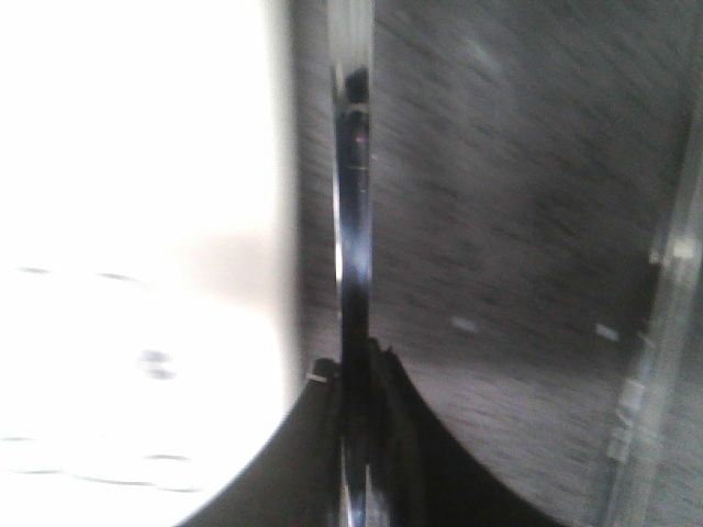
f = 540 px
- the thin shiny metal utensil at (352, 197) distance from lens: 141 millimeters
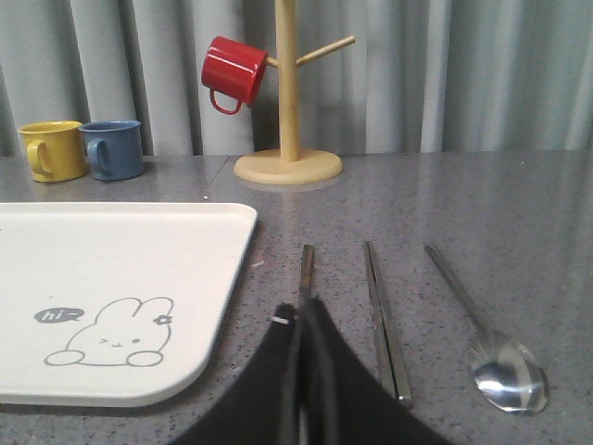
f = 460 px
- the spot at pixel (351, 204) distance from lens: 495 millimeters
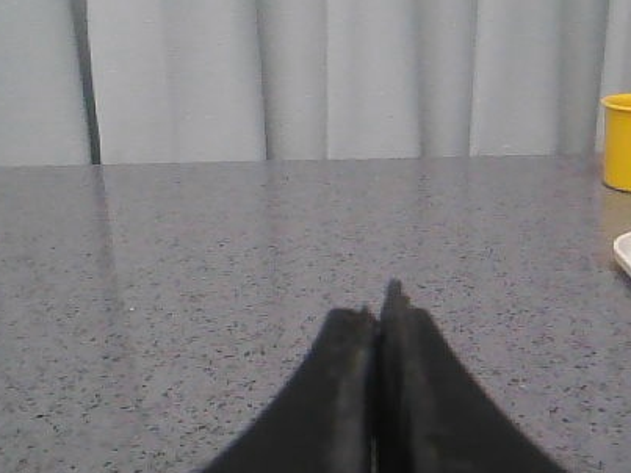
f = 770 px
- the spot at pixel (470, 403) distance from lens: 88 millimeters
